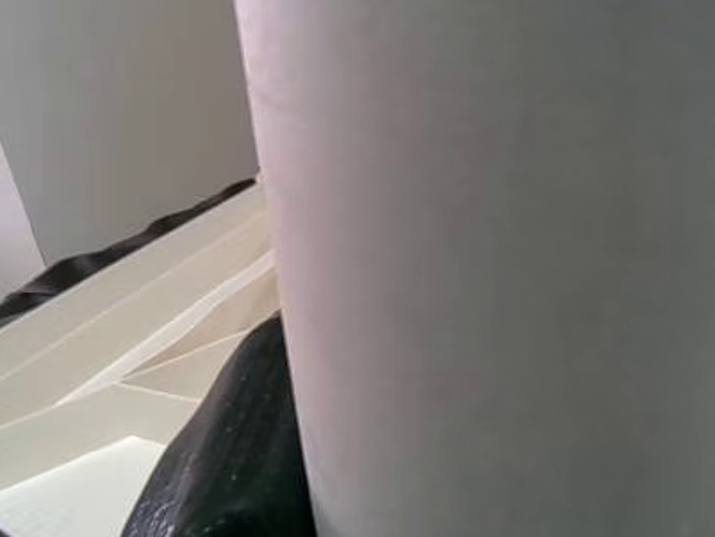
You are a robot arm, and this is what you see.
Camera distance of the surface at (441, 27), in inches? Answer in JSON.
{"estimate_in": 1.7}
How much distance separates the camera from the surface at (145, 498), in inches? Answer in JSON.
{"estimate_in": 2.6}
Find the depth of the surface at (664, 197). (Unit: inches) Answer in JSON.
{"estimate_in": 1.8}
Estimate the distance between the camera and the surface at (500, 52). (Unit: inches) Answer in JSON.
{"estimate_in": 1.7}
